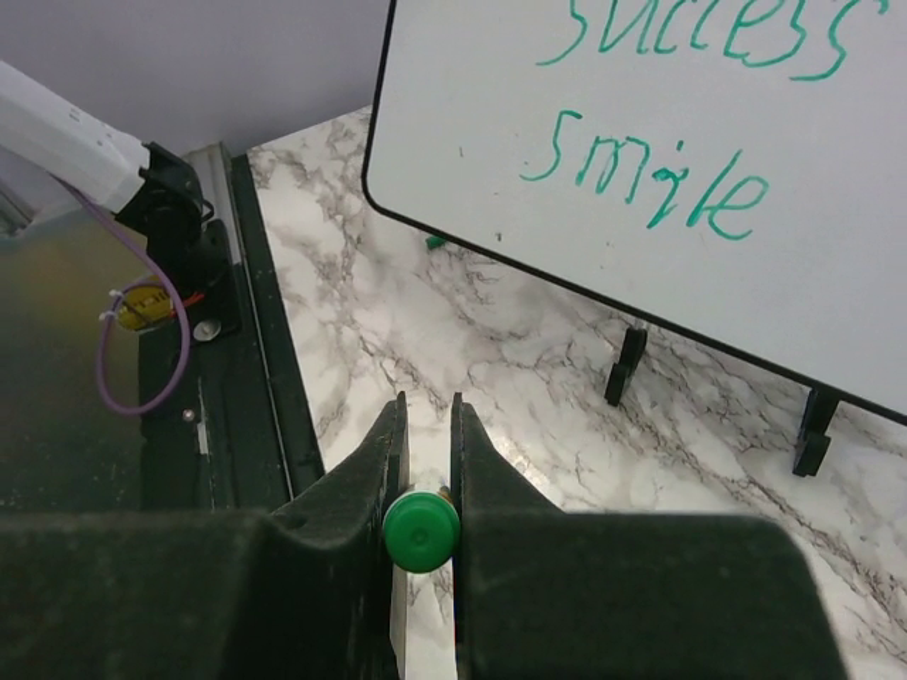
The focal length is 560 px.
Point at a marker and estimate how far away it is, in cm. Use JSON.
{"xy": [421, 531], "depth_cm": 7.5}
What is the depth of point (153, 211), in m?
0.527
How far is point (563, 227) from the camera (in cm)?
35.9
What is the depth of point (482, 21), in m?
0.346
